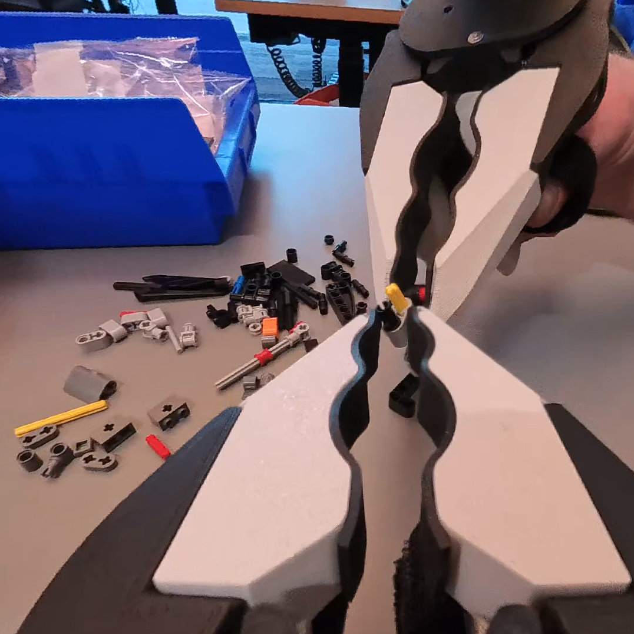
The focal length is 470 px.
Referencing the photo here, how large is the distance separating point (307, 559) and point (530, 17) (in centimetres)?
18.9

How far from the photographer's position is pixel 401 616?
0.165 metres

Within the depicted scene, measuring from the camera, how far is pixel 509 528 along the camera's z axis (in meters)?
0.064

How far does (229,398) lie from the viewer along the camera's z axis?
0.258 metres

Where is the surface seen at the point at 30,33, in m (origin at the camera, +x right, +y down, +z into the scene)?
(-0.232, -0.232, 0.476)

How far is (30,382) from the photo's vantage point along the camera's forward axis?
0.280 m

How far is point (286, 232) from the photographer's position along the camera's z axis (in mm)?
382

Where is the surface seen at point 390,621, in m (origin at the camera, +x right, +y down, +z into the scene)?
(0.028, 0.116, 0.166)

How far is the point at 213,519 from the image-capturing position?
0.238 feet

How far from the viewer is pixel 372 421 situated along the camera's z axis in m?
0.237

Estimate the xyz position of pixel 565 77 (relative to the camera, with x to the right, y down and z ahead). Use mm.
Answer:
(83, -78, 154)

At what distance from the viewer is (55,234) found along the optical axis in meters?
0.370

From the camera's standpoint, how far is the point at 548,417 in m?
0.084

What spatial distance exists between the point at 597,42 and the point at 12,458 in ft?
0.963
